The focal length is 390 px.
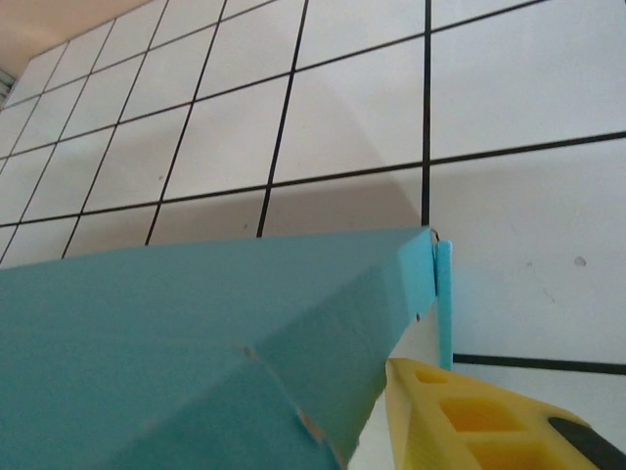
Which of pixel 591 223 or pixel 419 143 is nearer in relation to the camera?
pixel 591 223

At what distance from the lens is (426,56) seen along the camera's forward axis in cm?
23.8

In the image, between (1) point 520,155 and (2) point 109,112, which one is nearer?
(1) point 520,155

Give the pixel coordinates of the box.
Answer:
(197, 334)

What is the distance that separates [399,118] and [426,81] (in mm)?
29

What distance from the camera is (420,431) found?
6.5 centimetres

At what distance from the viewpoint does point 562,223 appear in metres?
0.165

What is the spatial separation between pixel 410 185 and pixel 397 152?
2.4 cm

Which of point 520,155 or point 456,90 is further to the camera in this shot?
point 456,90

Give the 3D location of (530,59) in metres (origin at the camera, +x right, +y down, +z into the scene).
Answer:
(0.117, -0.096, 0.204)

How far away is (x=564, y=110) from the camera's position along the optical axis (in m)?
0.185

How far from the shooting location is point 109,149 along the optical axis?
0.365 m

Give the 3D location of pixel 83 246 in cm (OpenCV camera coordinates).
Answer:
(-19.0, 0.6, 31.8)

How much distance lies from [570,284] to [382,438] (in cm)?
9.9

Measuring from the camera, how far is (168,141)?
0.325 meters

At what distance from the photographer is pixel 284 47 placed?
30.8 centimetres

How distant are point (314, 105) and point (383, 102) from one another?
51 mm

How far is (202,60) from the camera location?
1.170 feet
